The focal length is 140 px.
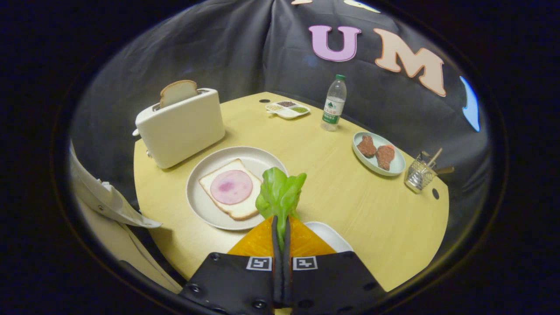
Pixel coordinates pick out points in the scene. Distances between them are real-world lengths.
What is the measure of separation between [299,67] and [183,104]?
2.270ft

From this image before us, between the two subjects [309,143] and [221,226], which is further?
[309,143]

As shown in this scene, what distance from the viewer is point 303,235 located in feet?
0.326

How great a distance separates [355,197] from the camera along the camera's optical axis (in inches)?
11.18

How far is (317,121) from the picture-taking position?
0.519 meters

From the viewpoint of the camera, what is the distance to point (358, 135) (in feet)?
1.407

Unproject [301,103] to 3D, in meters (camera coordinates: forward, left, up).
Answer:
(0.667, -0.091, 0.347)

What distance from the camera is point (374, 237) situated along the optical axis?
20.9 centimetres

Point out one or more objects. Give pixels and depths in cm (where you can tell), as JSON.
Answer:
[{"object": "white tray", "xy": [329, 234]}, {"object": "small divided dish", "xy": [288, 110], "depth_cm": 54.1}, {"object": "pale blue plate", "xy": [396, 166], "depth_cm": 34.9}, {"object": "bread", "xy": [238, 211], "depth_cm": 22.0}, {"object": "round plate", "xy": [205, 210], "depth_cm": 22.1}, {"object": "water bottle", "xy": [334, 103]}]

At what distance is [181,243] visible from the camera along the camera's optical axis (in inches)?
6.80

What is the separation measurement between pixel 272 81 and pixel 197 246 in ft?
3.200

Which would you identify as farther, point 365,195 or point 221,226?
point 365,195

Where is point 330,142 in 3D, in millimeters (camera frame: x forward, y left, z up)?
(422, -146, 72)

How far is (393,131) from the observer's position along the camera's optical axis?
1.677 ft

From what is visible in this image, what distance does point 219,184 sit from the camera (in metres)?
0.250

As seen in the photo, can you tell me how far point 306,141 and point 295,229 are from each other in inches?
13.65

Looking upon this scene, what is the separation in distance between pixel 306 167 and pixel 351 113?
0.491 metres

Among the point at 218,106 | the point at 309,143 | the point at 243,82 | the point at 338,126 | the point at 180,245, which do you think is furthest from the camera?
the point at 243,82
